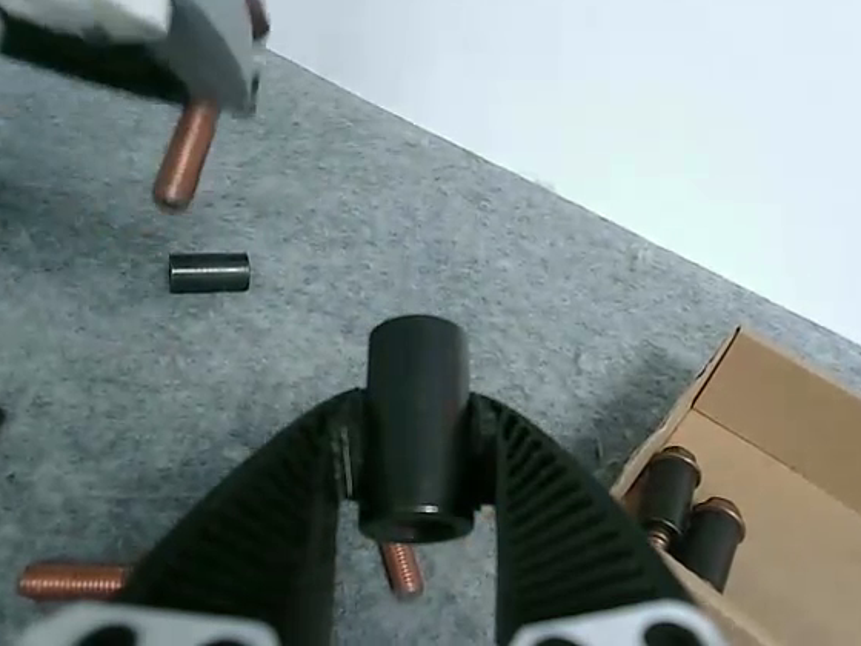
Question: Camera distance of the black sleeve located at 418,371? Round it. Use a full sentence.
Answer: From the lens, the black sleeve located at 418,371 is about 13 centimetres away.

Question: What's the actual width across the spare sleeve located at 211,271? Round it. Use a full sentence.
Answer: The span of the spare sleeve located at 211,271 from edge to edge is 2 centimetres.

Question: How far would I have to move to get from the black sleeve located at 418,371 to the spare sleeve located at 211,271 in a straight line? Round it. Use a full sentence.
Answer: The straight-line distance between the black sleeve located at 418,371 and the spare sleeve located at 211,271 is 21 centimetres.

